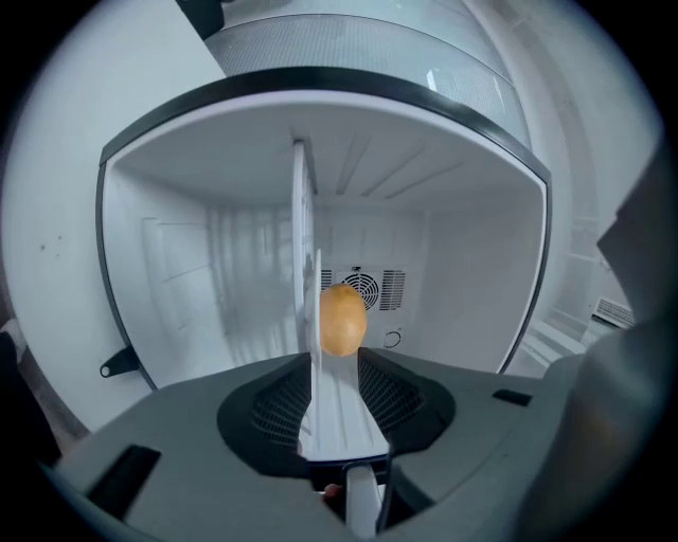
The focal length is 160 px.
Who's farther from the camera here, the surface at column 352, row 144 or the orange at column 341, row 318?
orange at column 341, row 318
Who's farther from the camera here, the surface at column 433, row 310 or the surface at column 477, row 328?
surface at column 433, row 310
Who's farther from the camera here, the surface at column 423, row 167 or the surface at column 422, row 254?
surface at column 422, row 254
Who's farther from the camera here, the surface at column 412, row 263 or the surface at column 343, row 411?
surface at column 412, row 263
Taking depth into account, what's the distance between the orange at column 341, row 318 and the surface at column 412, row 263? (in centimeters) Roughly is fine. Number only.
21
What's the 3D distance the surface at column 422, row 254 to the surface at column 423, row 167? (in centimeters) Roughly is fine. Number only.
21
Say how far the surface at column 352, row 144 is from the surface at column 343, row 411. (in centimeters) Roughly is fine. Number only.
35
